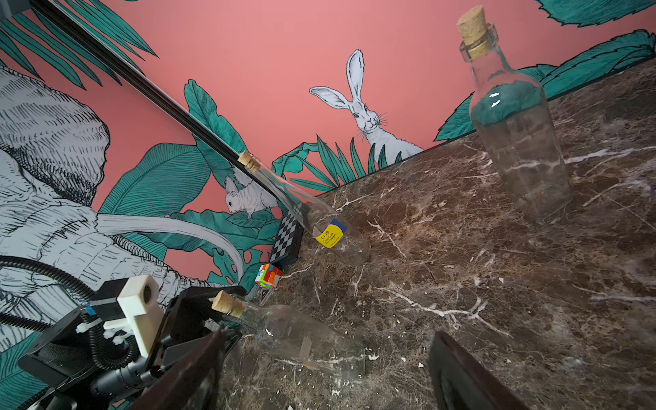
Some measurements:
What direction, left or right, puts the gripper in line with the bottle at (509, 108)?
right
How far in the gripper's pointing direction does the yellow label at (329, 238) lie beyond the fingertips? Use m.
0.339 m
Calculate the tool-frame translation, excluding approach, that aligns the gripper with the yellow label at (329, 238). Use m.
0.005 m to the right / 0.172 m down
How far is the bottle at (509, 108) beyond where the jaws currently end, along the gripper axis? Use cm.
19.7 cm
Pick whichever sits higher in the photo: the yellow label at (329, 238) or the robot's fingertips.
the yellow label at (329, 238)
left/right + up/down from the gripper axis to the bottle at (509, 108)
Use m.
0.190 m to the right / 0.070 m up
